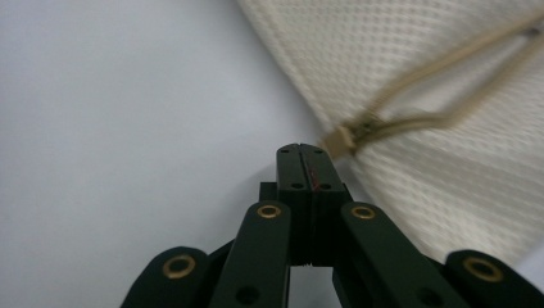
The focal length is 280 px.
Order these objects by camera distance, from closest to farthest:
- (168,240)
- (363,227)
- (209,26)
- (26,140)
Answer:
1. (363,227)
2. (168,240)
3. (26,140)
4. (209,26)

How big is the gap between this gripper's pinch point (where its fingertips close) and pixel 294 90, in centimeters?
4.7

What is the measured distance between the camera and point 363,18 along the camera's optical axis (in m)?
0.159

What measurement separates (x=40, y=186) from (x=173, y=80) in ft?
0.252

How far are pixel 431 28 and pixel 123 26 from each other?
0.599 feet

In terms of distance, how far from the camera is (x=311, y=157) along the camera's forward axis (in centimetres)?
9.5

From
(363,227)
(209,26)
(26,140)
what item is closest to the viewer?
(363,227)

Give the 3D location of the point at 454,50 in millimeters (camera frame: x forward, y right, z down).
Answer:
(150, 100, -56)

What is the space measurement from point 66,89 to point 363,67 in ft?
0.511

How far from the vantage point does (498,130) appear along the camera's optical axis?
0.120m

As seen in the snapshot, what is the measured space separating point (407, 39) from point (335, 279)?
135mm

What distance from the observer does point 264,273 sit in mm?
52

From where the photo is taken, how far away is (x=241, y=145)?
127mm

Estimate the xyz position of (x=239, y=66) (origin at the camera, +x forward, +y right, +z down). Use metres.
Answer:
(0.155, -0.018, -0.049)

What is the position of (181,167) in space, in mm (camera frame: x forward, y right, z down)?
(121, -39, 6)

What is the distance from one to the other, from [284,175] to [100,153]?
9.0 cm

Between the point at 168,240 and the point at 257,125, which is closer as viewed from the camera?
the point at 168,240

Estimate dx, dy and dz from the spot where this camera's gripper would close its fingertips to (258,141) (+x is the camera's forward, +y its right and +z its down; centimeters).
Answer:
(1.6, -1.6, -1.2)

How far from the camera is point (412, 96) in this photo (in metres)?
0.132

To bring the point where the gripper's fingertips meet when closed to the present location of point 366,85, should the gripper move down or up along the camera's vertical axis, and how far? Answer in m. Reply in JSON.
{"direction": "up", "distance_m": 0.040}

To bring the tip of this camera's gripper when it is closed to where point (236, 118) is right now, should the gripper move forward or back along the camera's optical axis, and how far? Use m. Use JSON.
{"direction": "forward", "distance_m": 0.023}

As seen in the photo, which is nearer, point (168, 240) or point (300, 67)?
point (168, 240)

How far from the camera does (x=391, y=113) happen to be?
124mm

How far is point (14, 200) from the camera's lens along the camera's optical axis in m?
0.111

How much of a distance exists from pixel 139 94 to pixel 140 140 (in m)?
0.030

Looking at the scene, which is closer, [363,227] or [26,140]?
[363,227]

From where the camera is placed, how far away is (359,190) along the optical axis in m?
0.110
